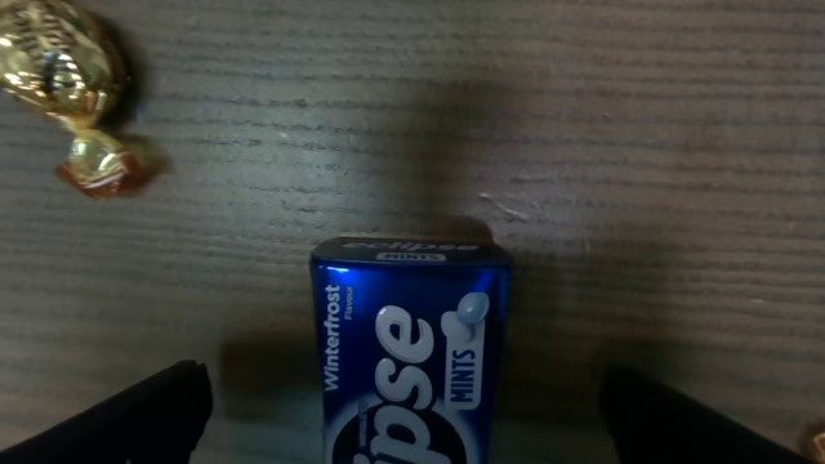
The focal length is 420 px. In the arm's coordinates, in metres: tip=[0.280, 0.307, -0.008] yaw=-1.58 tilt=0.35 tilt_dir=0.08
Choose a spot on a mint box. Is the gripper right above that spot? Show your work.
Mint box: pixel (411, 348)
Going straight down, the gripper lands at: (411, 365)
Gap right in the image ≈ 0.001 m
Gap up in the image ≈ 0.013 m
Image right, in the arm's axes = (cos(yaw), sin(yaw)) = (cos(-1.58), sin(-1.58)) = (-0.009, -1.000)
Image up, in the arm's axes = (-sin(yaw), cos(yaw)) = (1.000, -0.009)
Move = gap right * image right + gap up * image up = 0.001 * (-0.009, -1.000) + 0.013 * (1.000, -0.009) = (0.013, -0.001) m
Target = tip + move = (0.280, 0.307) + (0.013, -0.001) = (0.293, 0.306) m
Distance to move = sqrt(0.013^2 + (-0.001)^2) = 0.013 m
Lined up (within 0.02 m)? 0.013 < 0.02, so yes
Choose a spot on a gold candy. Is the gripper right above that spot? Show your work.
Gold candy: pixel (58, 77)
Going straight down, the gripper lands at: (411, 365)
Gap right in the image ≈ -0.071 m
Gap up in the image ≈ 0.062 m
Image right, in the arm's axes = (cos(yaw), sin(yaw)) = (cos(-1.58), sin(-1.58)) = (-0.009, -1.000)
Image up, in the arm's axes = (-sin(yaw), cos(yaw)) = (1.000, -0.009)
Move = gap right * image right + gap up * image up = -0.071 * (-0.009, -1.000) + 0.062 * (1.000, -0.009) = (0.063, 0.070) m
Target = tip + move = (0.280, 0.307) + (0.063, 0.070) = (0.343, 0.377) m
Distance to move = sqrt(0.063^2 + 0.070^2) = 0.094 m
Lined up (within 0.02 m)? 0.094 >= 0.02, so no
